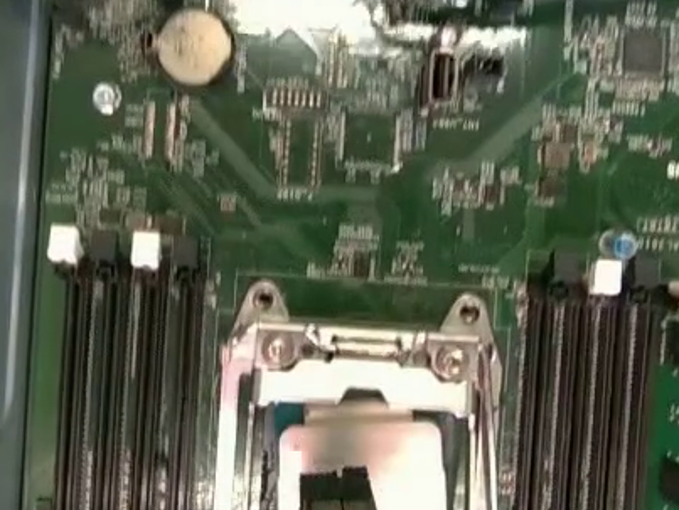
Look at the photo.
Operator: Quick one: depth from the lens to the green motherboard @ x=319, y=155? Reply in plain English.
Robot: Judging by eye, the green motherboard @ x=319, y=155 is 18.2 centimetres from the camera.
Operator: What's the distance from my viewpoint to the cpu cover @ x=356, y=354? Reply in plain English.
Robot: Seen from the camera, the cpu cover @ x=356, y=354 lies at a depth of 17.8 centimetres.
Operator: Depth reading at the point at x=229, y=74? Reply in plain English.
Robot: Along the camera's viewing axis, the point at x=229, y=74 is 17.9 centimetres out.
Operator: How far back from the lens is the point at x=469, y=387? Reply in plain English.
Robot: The point at x=469, y=387 is at a depth of 18.0 centimetres.
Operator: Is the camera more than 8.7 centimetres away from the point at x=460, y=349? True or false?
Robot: true
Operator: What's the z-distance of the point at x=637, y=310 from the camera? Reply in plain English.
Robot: The camera's distance to the point at x=637, y=310 comes out to 18.3 centimetres.
